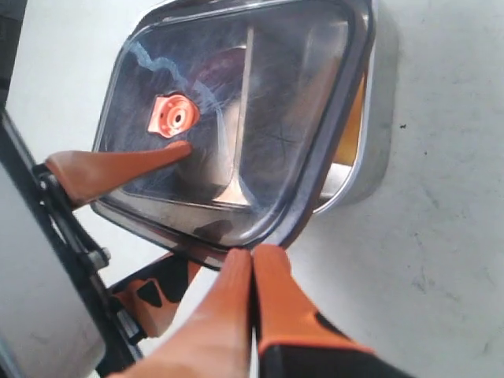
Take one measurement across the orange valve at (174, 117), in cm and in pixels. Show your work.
Actual size ≈ 2.8 cm
Endpoints: (169, 137), (181, 94)
Apparent size = √((181 - 169)² + (137 - 94)²) = 45 px
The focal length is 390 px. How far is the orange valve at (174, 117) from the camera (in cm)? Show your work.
Depth = focal length · actual size / apparent size = 390 · 2.8 / 45 = 24.3 cm
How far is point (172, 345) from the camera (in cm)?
6.9
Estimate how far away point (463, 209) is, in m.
0.214
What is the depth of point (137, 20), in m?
0.460
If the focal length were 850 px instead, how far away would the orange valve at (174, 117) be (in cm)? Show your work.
Depth = focal length · actual size / apparent size = 850 · 2.8 / 45 = 52.9 cm
